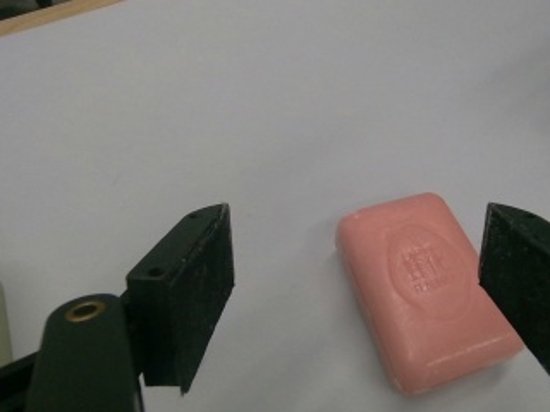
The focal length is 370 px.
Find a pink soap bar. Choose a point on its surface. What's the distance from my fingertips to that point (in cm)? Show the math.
Where the fingertips would meet: pixel (350, 230), depth ≈ 11.4 cm
Pink soap bar: pixel (442, 332), depth ≈ 13.6 cm
Ahead = object depth - fingertip depth = 13.6 - 11.4 = 2.2 cm
Right of the fingertips ≈ 3.6 cm
Down from the fingertips ≈ 3.9 cm
Distance = sqrt(ahead^2 + right^2 + down^2) = sqrt(2.2^2 + 3.6^2 + 3.9^2) = 5.7 cm
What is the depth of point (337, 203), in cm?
20.2
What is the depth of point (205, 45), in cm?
28.6
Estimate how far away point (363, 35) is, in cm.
29.7
